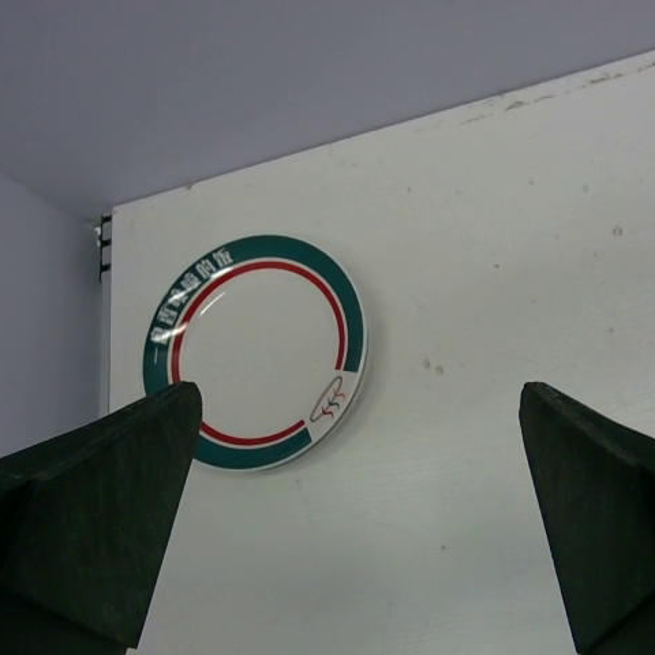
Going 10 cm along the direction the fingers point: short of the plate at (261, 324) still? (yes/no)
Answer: yes
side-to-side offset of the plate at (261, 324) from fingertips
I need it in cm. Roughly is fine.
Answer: 10 cm to the left
